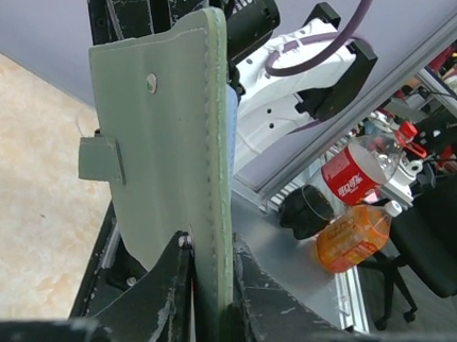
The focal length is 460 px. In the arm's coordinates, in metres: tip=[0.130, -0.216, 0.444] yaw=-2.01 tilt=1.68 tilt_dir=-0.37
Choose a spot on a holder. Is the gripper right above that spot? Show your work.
Holder: at (171, 129)
Where the gripper would land: below the image
Offset right in the image ≈ -0.031 m
Offset up in the image ≈ 0.004 m
Image right, in the arm's axes = (cos(yaw), sin(yaw)) = (cos(-2.01), sin(-2.01)) = (-0.425, -0.905)
Image up, in the arm's axes = (-sin(yaw), cos(yaw)) = (0.905, -0.425)
Move = offset right · image right + offset up · image up = -0.031 · (-0.425, -0.905) + 0.004 · (0.905, -0.425) = (0.017, 0.026) m
New position = tip + move = (0.130, -0.216) + (0.017, 0.026) = (0.147, -0.190) m
Length of the move = √(0.017² + 0.026²) = 0.031 m
Lined up (within 0.02 m)? 0.031 ≥ 0.02, so no
